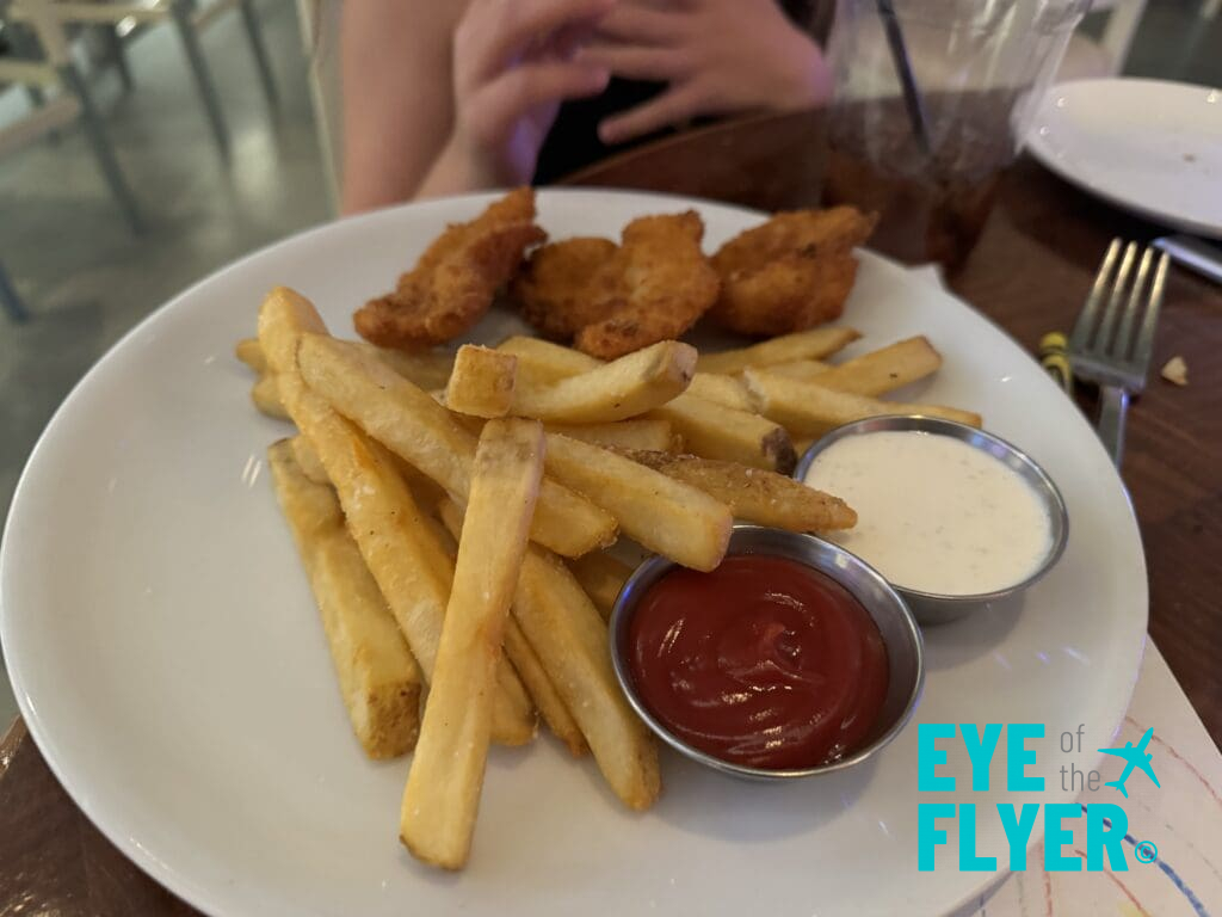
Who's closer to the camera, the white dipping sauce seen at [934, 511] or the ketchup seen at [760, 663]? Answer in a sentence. In the comparison between the white dipping sauce seen at [934, 511] and the ketchup seen at [760, 663], the closer to the camera is the ketchup.
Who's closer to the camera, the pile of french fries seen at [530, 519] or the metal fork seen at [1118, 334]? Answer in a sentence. In the comparison between the pile of french fries seen at [530, 519] and the metal fork seen at [1118, 334], the closer to the camera is the pile of french fries.
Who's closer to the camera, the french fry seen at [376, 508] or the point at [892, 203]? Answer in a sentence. In the comparison between the french fry seen at [376, 508] and the point at [892, 203], the closer to the camera is the french fry seen at [376, 508].
